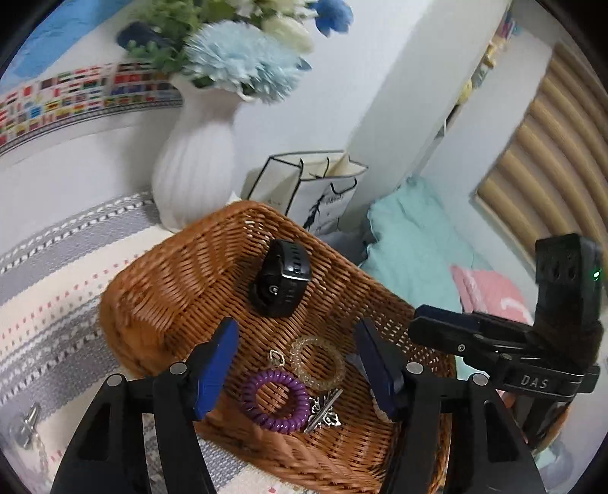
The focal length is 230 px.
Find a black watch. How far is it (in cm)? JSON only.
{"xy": [281, 283], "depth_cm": 17.3}
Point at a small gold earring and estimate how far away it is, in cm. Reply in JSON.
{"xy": [276, 357], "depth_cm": 17.9}
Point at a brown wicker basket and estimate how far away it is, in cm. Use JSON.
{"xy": [178, 273], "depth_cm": 16.9}
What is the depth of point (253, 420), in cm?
12.3
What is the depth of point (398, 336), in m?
0.23
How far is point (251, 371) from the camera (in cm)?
16.6
